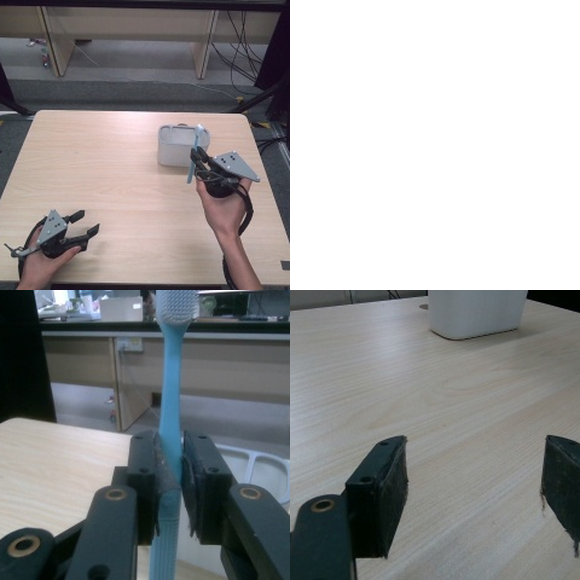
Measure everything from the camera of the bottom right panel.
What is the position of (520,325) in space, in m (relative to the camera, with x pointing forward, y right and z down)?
(0.427, 0.142, -0.182)

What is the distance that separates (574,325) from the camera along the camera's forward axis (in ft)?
1.47

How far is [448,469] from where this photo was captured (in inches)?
6.69

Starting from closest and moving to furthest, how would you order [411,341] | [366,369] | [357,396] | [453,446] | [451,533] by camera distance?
[451,533], [453,446], [357,396], [366,369], [411,341]

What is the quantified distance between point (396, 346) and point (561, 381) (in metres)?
0.20

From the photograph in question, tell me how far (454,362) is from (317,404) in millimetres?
154

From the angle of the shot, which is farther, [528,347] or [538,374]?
[528,347]

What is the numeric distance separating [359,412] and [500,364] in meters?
0.17

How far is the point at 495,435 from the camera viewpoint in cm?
19.9

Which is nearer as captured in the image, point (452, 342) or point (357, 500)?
point (357, 500)

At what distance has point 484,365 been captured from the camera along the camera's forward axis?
0.30 m

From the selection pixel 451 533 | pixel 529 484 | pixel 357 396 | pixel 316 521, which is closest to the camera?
pixel 316 521

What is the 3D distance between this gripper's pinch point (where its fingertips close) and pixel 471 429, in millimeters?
93

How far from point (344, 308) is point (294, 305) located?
120.9cm

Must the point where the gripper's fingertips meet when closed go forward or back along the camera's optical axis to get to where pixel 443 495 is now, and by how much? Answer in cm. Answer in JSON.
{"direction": "forward", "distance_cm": 4.1}

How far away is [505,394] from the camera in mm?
248

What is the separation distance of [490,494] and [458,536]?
34mm

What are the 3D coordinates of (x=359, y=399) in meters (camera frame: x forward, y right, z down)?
(0.232, -0.065, -0.031)

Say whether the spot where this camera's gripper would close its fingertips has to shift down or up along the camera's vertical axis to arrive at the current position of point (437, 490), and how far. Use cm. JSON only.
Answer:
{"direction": "down", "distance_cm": 2.5}

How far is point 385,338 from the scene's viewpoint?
349mm

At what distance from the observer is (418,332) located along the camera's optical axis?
37.2 cm

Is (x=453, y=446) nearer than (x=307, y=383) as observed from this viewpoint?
Yes

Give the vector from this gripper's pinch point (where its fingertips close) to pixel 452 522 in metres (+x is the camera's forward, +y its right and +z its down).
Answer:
(0.027, -0.009, 0.039)

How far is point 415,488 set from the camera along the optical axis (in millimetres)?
157

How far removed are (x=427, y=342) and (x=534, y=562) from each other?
29.2 centimetres

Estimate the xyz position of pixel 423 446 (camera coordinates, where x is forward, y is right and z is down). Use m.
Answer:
(0.187, -0.008, 0.008)

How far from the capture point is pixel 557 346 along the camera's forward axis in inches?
14.13
